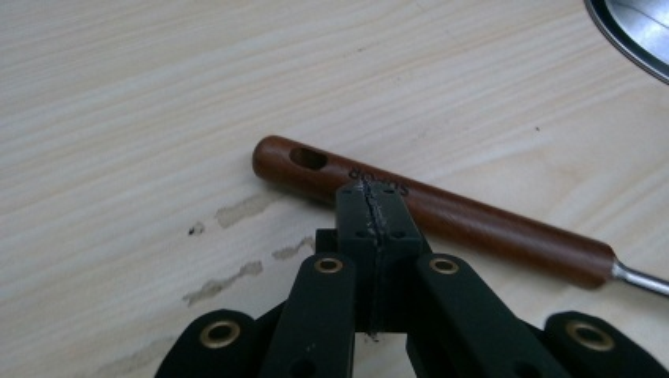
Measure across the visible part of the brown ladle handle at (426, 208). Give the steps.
Physical size ≈ 12.8 cm
Edge pixels: (255, 152), (611, 270)
Size in pixels = √((611 - 255)² + (270 - 152)²) = 375 px
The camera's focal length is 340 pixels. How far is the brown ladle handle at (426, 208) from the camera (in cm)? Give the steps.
Distance from the camera = focal length · physical size / size in pixels = 340 · 12.8 / 375 = 11.6 cm
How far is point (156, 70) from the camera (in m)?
0.173
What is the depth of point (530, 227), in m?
0.116
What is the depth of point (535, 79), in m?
0.167
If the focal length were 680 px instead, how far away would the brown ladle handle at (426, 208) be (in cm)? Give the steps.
Distance from the camera = focal length · physical size / size in pixels = 680 · 12.8 / 375 = 23.2 cm
